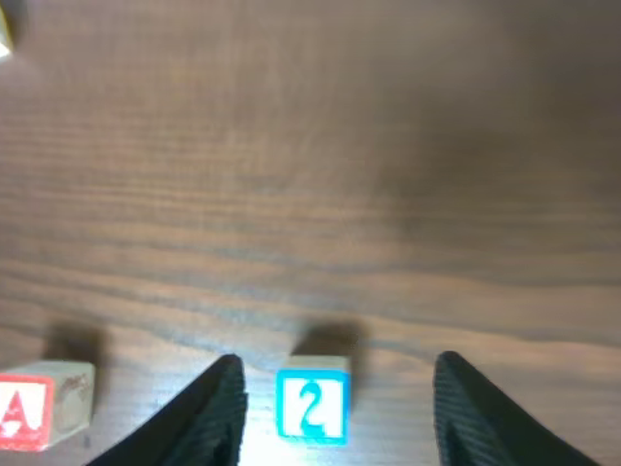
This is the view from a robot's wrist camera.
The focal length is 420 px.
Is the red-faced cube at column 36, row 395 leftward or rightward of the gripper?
Should be left.
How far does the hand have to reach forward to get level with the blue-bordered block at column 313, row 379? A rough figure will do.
6 centimetres in the pointing direction.
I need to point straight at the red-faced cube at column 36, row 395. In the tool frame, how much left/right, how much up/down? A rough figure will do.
To line the gripper up with the red-faced cube at column 36, row 395 in its own frame, it should move 13 centimetres left and 7 centimetres down.
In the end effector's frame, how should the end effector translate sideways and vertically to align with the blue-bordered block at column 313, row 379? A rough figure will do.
Move the gripper 1 centimetre left and 6 centimetres down.
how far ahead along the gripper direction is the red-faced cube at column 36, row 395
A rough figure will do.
The red-faced cube at column 36, row 395 is 6 centimetres ahead.
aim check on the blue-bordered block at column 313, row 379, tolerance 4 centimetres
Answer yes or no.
no
